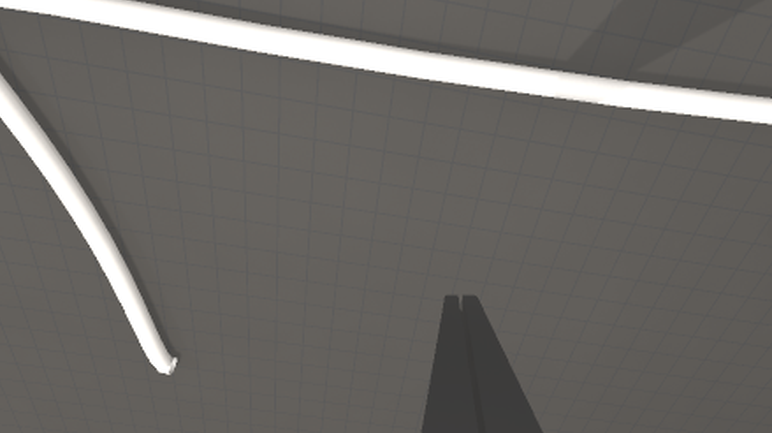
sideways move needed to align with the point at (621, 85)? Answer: 0.045 m to the right
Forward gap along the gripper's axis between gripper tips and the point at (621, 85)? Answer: 0.055 m
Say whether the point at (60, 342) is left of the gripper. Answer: Yes
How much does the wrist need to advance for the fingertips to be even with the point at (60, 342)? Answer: 0.064 m
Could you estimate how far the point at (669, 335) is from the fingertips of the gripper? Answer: 0.121 m
